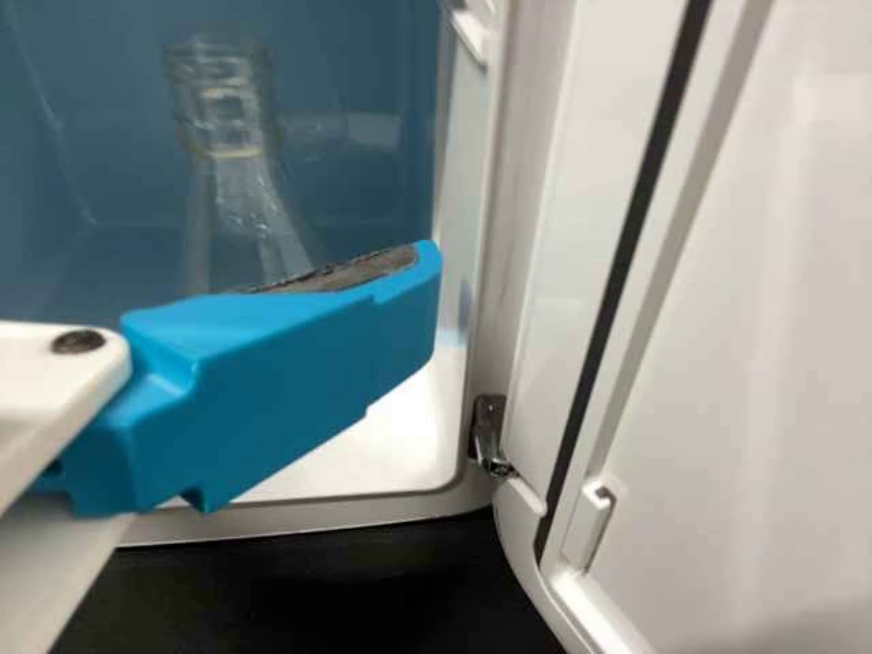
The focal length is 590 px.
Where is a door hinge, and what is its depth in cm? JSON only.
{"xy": [488, 408], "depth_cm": 20.9}
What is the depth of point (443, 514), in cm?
24.8
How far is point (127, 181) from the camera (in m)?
0.343
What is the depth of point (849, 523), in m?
0.108
